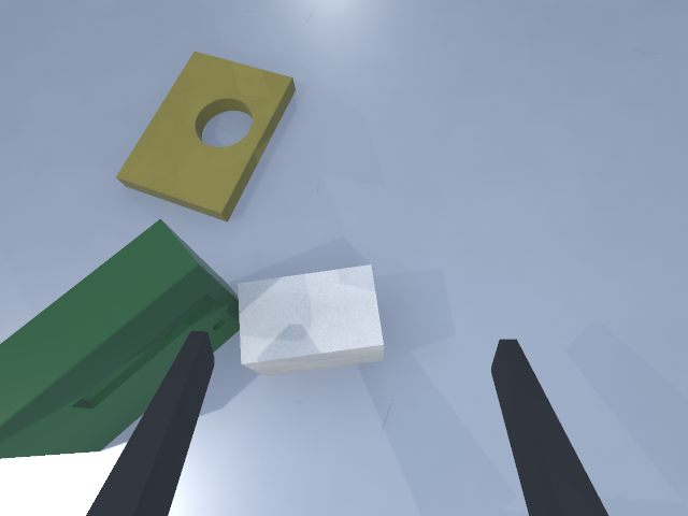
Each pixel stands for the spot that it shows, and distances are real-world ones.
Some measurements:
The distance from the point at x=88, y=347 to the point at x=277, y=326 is 7 centimeters.
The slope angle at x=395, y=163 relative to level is 0 degrees.
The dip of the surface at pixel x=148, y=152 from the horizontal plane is 0 degrees.
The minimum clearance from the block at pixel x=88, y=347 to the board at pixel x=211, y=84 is 4 centimeters.
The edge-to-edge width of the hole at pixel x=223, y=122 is 3 centimeters.
